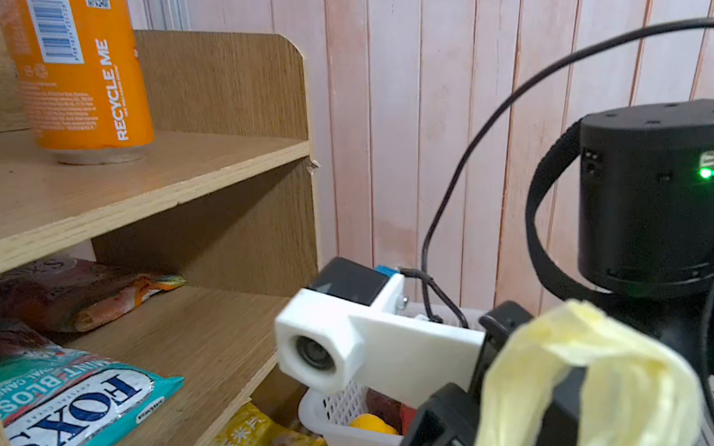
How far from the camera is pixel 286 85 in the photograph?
444 mm

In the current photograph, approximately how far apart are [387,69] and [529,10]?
7.29 inches

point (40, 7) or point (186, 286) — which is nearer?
point (40, 7)

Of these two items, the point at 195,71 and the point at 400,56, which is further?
the point at 400,56

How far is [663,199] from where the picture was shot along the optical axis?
151mm

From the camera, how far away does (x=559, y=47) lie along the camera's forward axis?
559 mm

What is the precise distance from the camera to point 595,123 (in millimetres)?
172

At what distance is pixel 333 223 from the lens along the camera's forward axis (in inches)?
28.27

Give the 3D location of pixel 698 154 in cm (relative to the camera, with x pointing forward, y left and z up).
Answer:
(14.6, -11.6, 2.2)

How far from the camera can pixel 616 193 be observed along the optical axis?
16.2cm

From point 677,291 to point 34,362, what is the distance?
369mm

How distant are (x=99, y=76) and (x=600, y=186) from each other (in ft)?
0.948

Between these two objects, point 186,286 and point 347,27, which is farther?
point 347,27

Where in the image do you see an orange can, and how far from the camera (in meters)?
[72,32], 0.309 meters

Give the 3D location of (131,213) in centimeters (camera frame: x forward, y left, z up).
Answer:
(25.8, 10.9, 0.1)

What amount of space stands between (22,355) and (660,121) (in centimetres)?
38.4

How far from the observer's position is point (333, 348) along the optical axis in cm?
17.8

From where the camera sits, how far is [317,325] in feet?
0.591
